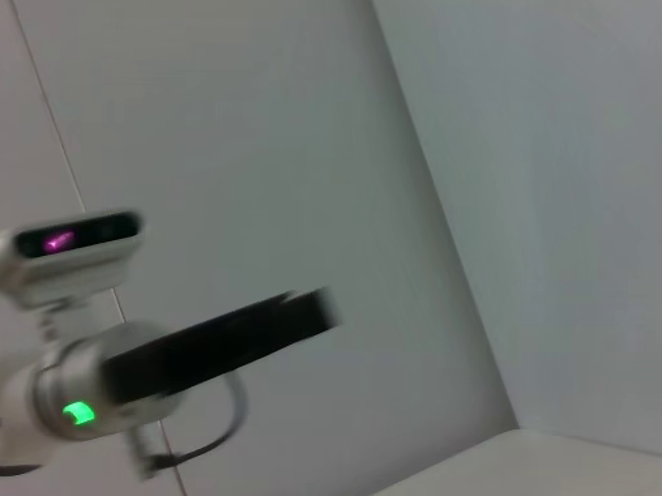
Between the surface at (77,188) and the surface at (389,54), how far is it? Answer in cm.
The distance is about 36.0 cm.

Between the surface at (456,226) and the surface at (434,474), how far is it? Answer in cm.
The distance is about 26.5 cm.

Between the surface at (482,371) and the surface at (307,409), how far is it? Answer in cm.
The distance is about 20.6 cm.

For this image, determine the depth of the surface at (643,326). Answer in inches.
Maybe 26.1 in.

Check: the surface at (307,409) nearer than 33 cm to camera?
No

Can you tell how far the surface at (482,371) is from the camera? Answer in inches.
It's about 34.9 in away.

